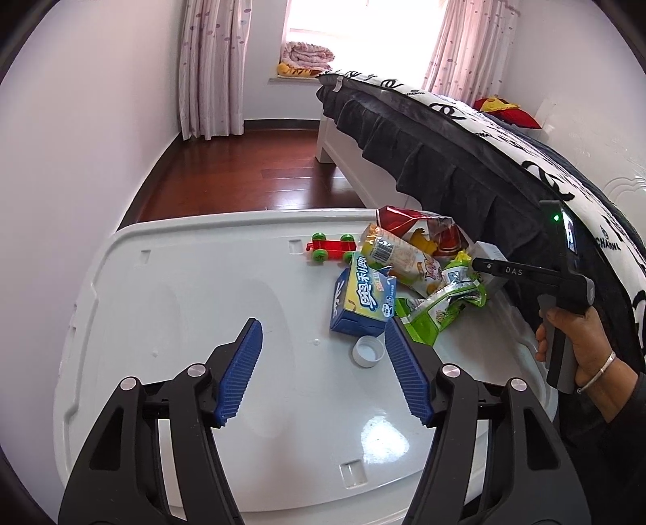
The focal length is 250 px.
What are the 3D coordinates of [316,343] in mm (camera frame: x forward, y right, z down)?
(247, -9, 83)

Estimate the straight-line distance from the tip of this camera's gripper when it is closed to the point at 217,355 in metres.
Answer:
0.062

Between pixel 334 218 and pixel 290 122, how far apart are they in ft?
5.718

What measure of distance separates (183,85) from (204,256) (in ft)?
5.409

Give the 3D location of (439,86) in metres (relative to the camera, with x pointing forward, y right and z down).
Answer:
(1.642, 1.027, -1.586)

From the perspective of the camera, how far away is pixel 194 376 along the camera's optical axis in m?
0.068

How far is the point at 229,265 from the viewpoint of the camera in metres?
0.299

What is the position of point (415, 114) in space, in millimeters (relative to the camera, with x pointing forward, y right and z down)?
(517, 227, -373)

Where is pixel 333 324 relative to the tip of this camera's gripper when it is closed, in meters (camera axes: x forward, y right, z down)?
(0.119, 0.009, 0.028)

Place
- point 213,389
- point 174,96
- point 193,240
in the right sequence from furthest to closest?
point 174,96, point 193,240, point 213,389

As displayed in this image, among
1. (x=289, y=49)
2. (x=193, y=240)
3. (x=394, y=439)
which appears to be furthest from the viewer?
(x=289, y=49)

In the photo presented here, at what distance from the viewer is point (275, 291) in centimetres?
28.5

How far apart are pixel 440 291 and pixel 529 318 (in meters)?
0.212

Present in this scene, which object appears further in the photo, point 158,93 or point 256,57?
point 256,57

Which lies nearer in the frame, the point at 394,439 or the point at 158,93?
the point at 394,439

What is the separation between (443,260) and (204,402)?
13.06 inches

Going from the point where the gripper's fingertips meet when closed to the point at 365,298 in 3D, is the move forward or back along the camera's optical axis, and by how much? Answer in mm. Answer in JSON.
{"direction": "forward", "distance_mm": 110}

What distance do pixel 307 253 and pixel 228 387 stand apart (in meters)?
0.267

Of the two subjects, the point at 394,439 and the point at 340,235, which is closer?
the point at 394,439

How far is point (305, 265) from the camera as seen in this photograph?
1.043 ft

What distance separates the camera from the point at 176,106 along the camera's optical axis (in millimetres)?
1215

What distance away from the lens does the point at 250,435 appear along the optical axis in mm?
169

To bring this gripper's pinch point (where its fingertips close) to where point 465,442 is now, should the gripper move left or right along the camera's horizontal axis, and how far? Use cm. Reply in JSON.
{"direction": "right", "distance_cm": 3.6}

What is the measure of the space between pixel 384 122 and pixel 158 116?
120.5cm

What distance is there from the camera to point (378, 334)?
9.82 inches

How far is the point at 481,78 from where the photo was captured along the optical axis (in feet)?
5.232

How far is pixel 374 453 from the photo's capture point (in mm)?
170
